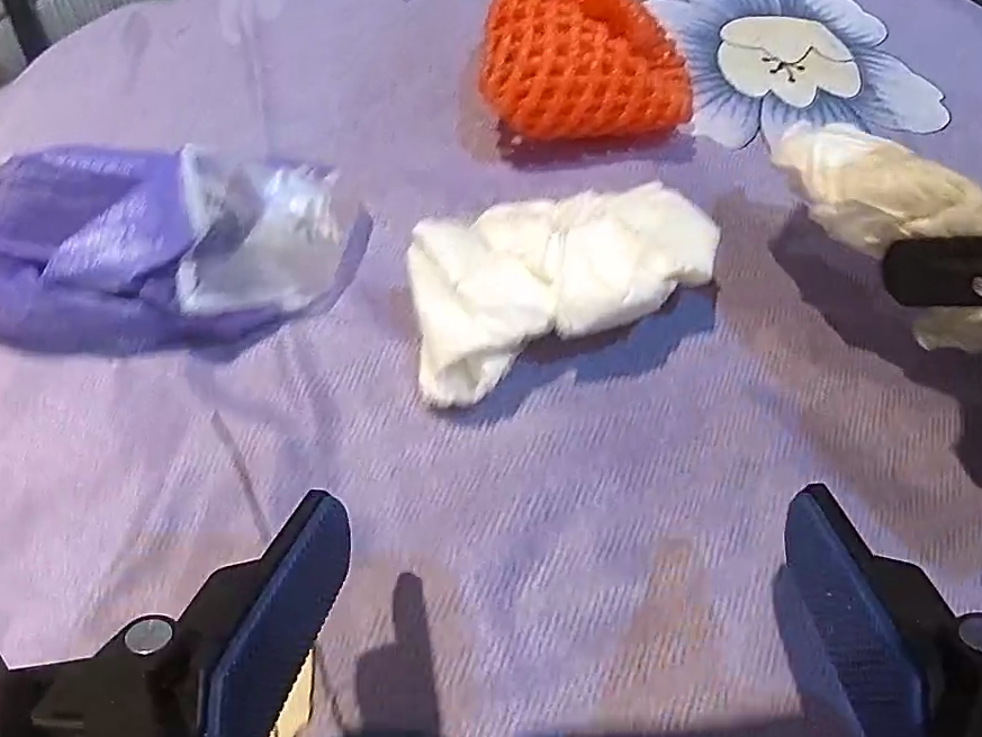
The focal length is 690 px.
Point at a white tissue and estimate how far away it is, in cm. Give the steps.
Location: (589, 263)
Endpoints: (418, 319), (714, 257)
Size in pixels = √((714 − 418)² + (319 − 257)²) = 302 px
Actual size ≈ 8.1 cm
Distance from the camera = focal length × actual size ÷ size in pixels = 690 × 8.1 ÷ 302 = 18.5 cm
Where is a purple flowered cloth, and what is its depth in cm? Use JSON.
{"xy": [565, 599], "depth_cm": 15.2}
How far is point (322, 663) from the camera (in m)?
0.14
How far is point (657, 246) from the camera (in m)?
0.18
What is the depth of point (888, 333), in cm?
20.0
